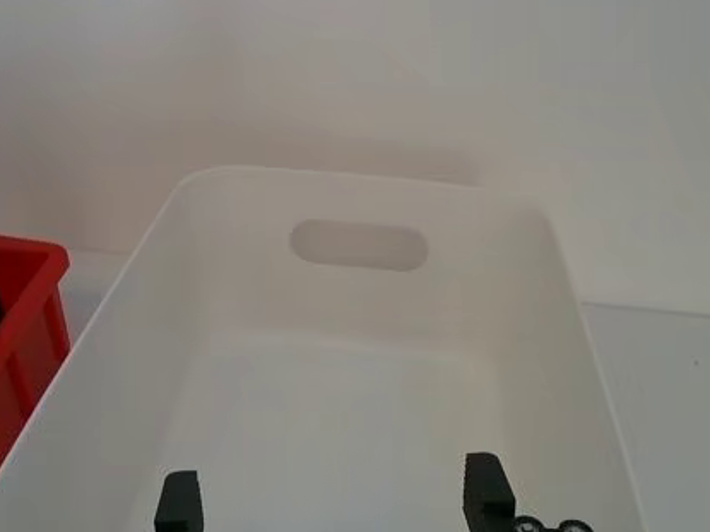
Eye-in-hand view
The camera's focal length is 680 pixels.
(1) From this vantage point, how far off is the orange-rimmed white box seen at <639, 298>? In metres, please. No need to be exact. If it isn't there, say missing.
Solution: missing
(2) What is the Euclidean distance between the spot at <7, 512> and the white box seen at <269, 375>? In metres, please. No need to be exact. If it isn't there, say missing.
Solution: 0.20 meters.
